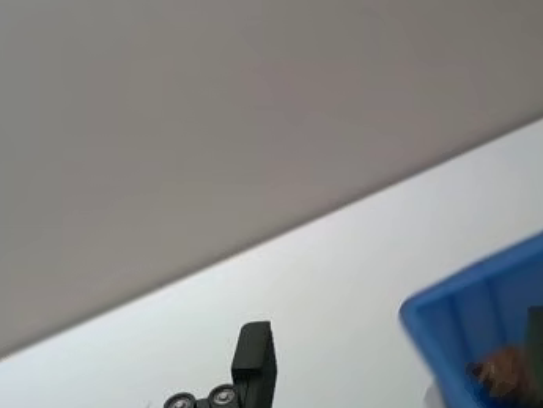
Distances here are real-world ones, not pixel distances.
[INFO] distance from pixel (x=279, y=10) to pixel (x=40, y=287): 29.8 centimetres
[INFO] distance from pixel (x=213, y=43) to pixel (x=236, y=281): 19.7 centimetres
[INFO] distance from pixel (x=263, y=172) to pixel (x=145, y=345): 16.6 centimetres
